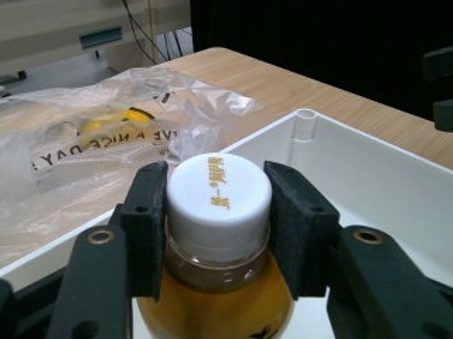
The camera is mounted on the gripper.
Determine whether the white cap at x=218, y=189 or the bag at x=20, y=164 is closer to the camera.
In the comparison between the white cap at x=218, y=189 and the bag at x=20, y=164, the closer to the camera is the white cap.
Find the depth of the bottle at x=225, y=295. Answer in m. No need to be exact.
The distance from the camera to the bottle at x=225, y=295 is 0.09 metres.
What would you say the width of the white cap at x=218, y=189 is? Answer in m. No need to be exact.
Side to side, the width of the white cap at x=218, y=189 is about 0.03 metres.
